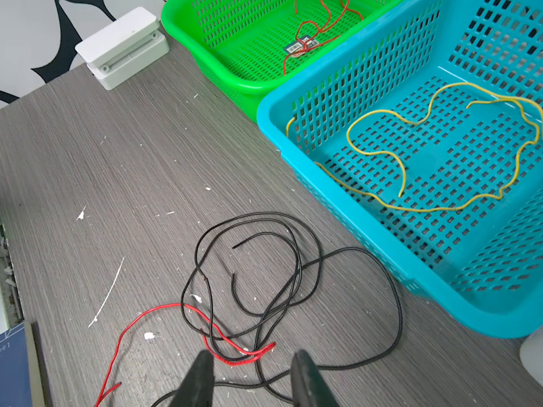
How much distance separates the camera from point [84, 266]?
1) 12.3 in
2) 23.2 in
1
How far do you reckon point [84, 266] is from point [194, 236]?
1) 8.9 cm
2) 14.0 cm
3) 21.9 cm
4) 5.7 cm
2
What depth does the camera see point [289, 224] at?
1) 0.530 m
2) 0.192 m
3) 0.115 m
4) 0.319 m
4
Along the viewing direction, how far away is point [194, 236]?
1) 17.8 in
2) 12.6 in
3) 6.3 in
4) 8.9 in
2
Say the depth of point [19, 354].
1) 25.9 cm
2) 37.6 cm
1
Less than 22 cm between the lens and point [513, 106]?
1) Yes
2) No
2
